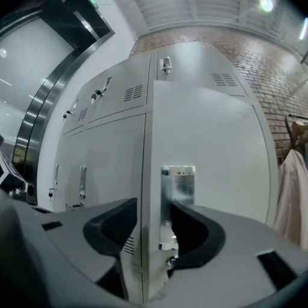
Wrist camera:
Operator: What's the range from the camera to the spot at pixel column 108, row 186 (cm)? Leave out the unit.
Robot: 21.9
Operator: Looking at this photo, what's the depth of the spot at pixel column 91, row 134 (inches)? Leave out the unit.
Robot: 11.2
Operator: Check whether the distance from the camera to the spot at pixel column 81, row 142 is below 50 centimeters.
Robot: Yes
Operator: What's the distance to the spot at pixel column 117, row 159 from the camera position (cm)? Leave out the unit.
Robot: 22.7
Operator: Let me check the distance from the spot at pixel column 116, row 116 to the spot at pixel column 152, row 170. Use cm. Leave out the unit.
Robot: 20.5
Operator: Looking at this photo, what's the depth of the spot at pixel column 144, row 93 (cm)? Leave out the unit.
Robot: 25.2
